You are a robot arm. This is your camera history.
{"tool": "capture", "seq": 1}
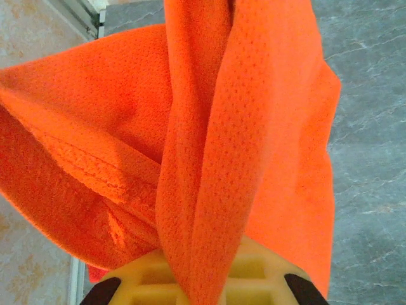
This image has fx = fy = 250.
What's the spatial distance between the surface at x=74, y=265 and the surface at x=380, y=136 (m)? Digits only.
0.45

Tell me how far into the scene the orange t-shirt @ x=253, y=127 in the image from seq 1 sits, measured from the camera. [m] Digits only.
0.06

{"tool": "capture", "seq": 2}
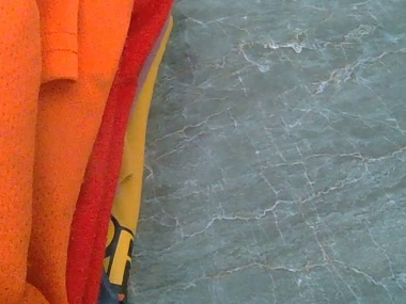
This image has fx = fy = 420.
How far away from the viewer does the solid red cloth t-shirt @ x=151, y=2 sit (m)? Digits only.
0.20

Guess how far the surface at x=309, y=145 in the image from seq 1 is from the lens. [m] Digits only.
0.16

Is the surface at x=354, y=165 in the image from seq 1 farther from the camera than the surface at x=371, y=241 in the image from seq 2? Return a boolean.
True

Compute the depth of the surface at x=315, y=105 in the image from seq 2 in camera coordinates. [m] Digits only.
0.21

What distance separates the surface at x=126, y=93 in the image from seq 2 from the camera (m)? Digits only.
0.16

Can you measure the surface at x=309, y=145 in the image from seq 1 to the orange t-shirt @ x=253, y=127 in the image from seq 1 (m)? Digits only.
0.12

